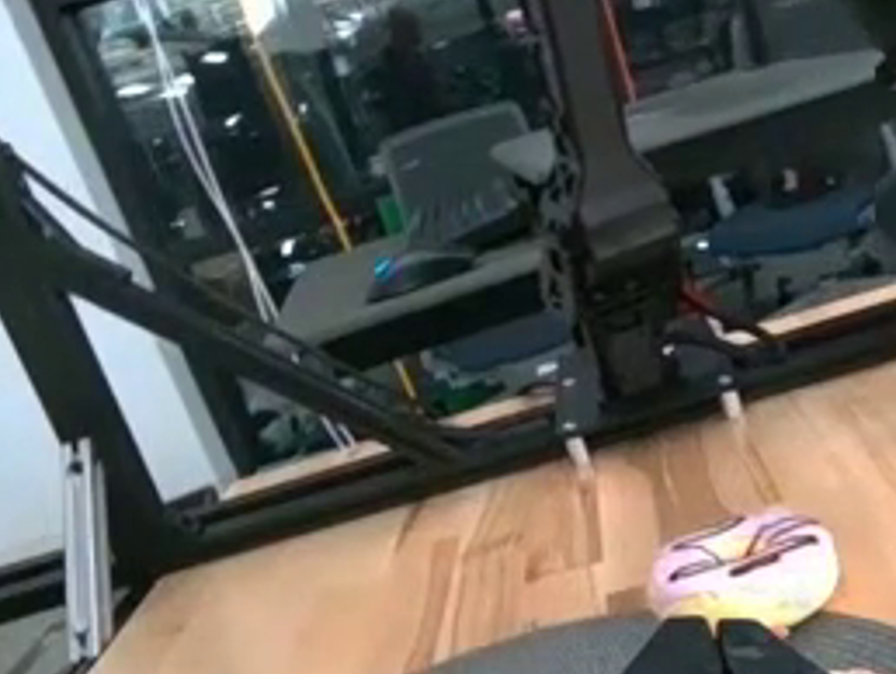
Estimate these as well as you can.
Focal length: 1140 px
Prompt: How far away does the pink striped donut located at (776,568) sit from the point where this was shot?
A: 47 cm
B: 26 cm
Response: A

